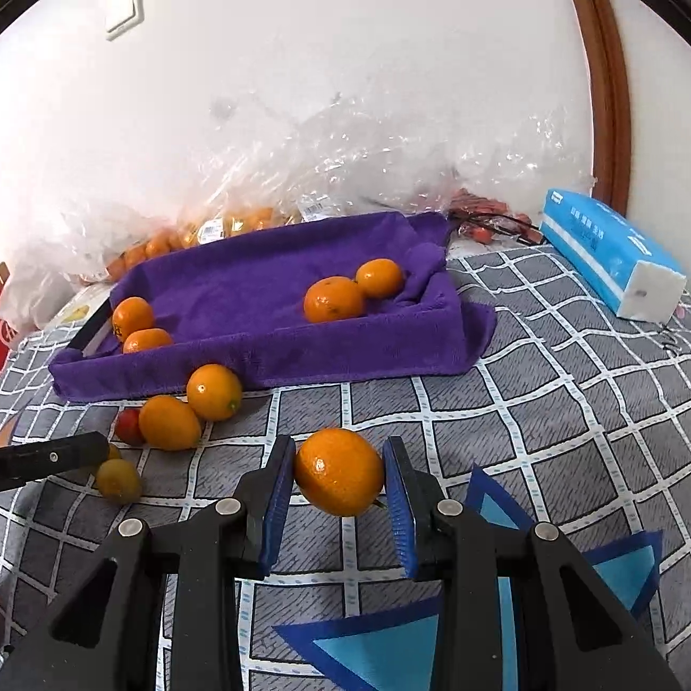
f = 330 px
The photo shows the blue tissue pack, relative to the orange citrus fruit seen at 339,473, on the right.
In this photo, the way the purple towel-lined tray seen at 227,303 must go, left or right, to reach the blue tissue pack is right.
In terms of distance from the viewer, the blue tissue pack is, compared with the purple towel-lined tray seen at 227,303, closer.
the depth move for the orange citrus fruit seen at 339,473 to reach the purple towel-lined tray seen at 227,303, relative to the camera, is farther
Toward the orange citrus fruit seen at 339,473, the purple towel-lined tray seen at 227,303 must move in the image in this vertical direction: down.
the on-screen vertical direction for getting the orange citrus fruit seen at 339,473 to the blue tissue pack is up
